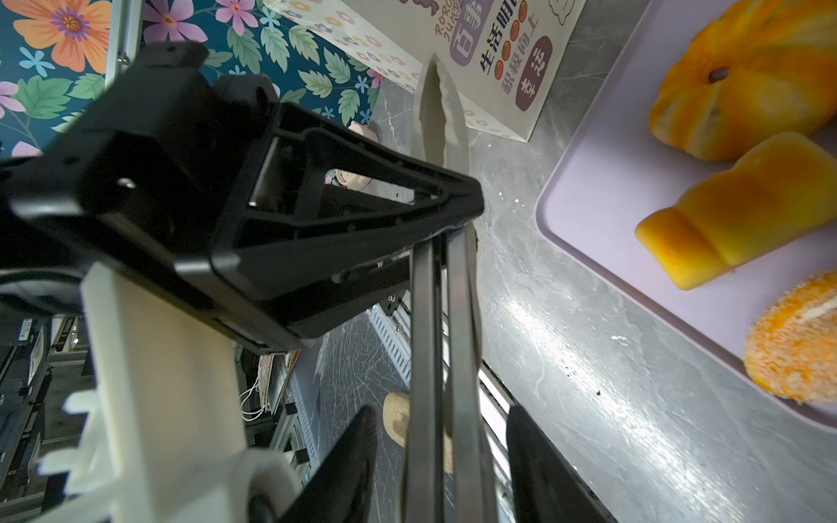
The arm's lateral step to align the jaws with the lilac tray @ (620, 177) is 17.7 cm to the right.
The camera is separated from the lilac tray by 28.1 cm.
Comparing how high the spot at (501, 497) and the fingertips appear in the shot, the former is lower.
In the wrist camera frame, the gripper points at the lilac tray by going up.
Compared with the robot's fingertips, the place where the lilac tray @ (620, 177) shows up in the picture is higher.
